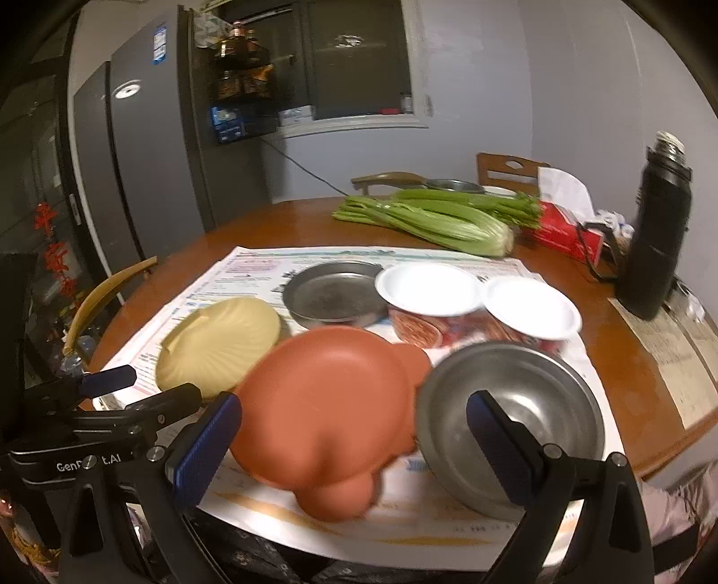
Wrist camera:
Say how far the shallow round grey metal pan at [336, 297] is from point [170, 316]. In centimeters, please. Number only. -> 25.4
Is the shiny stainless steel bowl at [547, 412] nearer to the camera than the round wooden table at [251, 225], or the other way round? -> shiny stainless steel bowl
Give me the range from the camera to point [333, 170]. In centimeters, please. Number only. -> 139.4
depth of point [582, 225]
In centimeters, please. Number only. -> 35.3
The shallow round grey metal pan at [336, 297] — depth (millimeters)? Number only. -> 350
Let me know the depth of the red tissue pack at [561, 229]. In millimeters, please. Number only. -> 408
